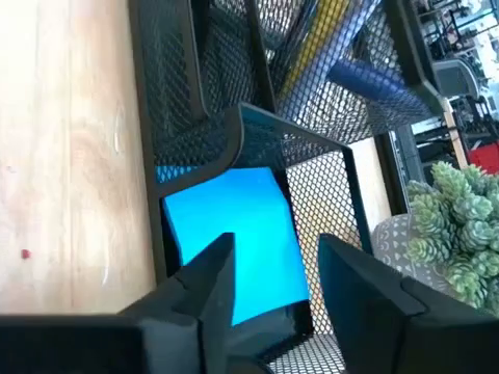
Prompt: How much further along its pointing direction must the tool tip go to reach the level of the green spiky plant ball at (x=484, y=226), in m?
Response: The green spiky plant ball at (x=484, y=226): 0.116 m.

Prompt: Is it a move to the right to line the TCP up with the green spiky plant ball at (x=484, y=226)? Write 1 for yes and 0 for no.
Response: 1

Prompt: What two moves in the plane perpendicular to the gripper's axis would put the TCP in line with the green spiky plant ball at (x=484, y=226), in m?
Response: It's 0.162 m to the right and 0.052 m down.

